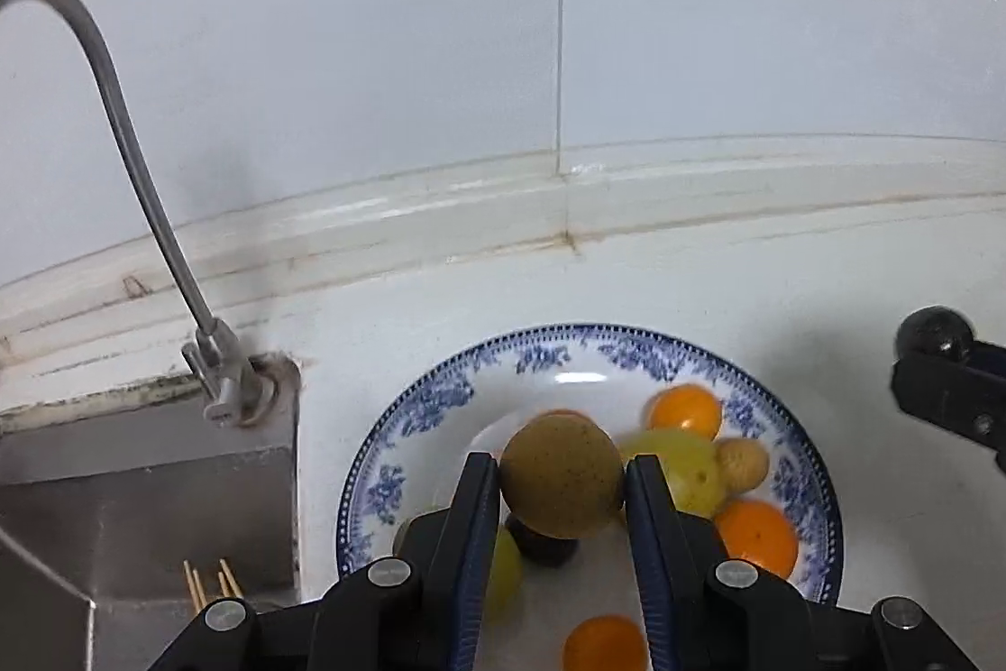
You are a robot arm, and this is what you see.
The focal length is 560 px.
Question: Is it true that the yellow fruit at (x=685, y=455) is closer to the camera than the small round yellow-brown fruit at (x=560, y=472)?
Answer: no

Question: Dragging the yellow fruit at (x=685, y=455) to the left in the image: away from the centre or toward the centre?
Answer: toward the centre

